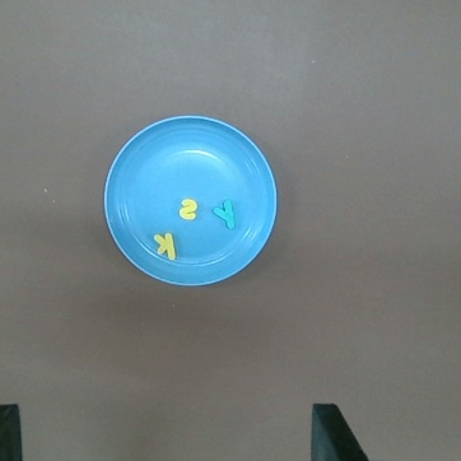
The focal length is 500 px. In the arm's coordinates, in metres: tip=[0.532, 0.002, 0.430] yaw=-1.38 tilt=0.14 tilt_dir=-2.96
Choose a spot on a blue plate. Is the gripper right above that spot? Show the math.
Blue plate: at (190, 190)
Going straight down, the gripper lands at: (190, 196)
Error right in the picture ≈ 0.000 m
Error up in the picture ≈ 0.007 m
Picture right, in the arm's axes = (cos(yaw), sin(yaw)) = (cos(-1.38), sin(-1.38)) = (0.190, -0.982)
Picture up, in the arm's axes = (-sin(yaw), cos(yaw)) = (0.982, 0.190)
Move = error right · picture right + error up · picture up = 0.000 · (0.190, -0.982) + 0.007 · (0.982, 0.190) = (0.007, 0.001) m
Target = tip + move = (0.532, 0.002) + (0.007, 0.001) = (0.539, 0.003) m
Distance to move = √(0.007² + 0.001²) = 0.007 m
Lined up (within 0.02 m)? 0.007 < 0.02, so yes
